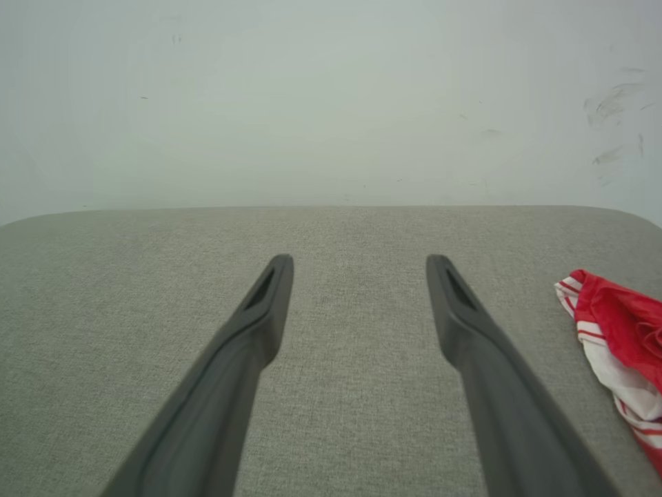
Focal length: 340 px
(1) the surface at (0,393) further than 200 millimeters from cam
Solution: Yes
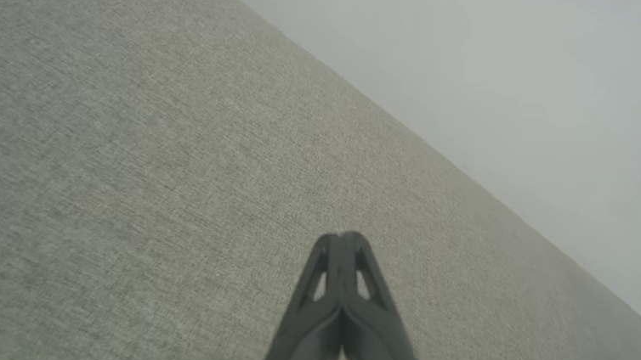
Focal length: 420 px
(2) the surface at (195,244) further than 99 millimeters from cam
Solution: Yes
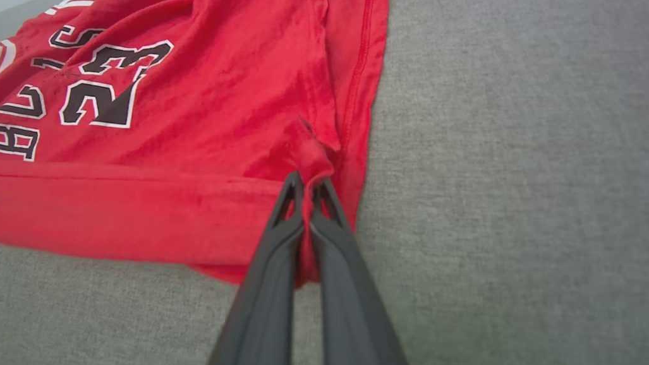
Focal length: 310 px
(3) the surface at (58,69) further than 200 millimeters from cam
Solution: Yes
